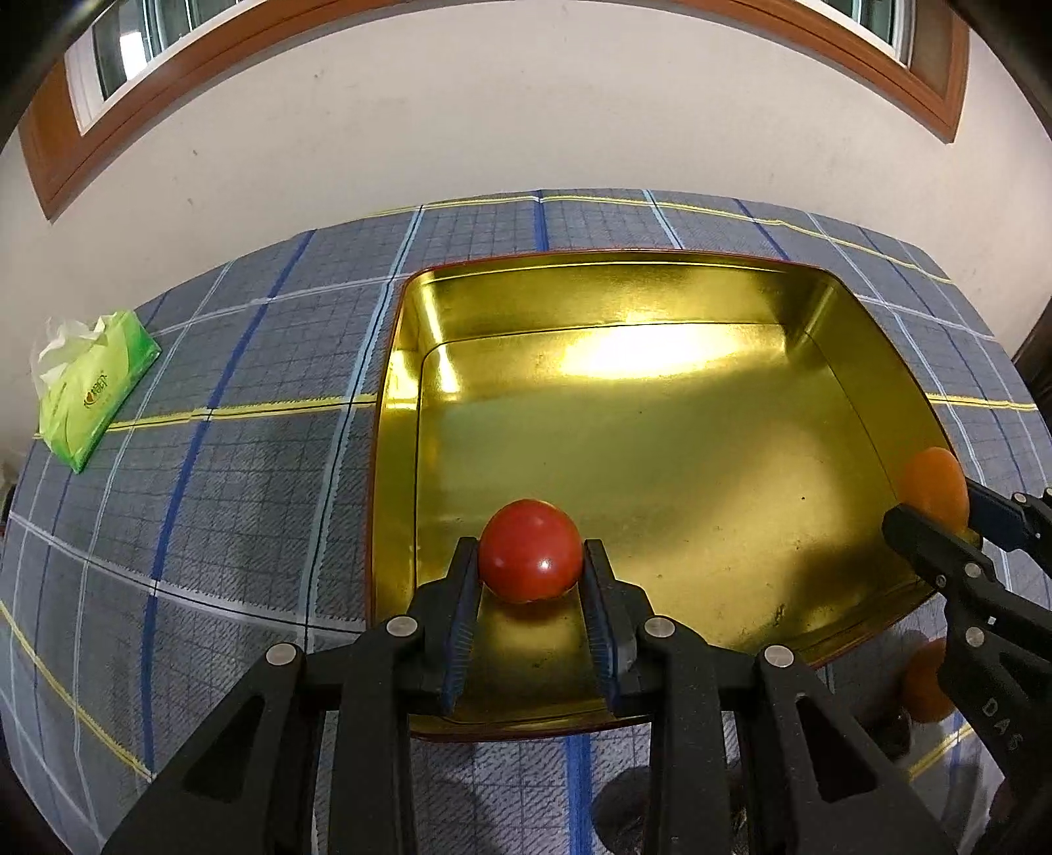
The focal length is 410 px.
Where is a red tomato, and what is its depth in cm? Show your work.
Position in the image: (531, 553)
Edge pixels: (478, 551), (582, 551)
Span in the image = 582 - 478 = 104 px
True span: about 2.8 cm
Depth = focal length * true span / span in the image = 410 * 2.8 / 104 = 11.0 cm
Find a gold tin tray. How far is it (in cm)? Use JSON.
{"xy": [721, 417], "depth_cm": 17.6}
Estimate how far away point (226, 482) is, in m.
0.166
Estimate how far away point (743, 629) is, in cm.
12.5
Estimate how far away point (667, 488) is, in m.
0.158
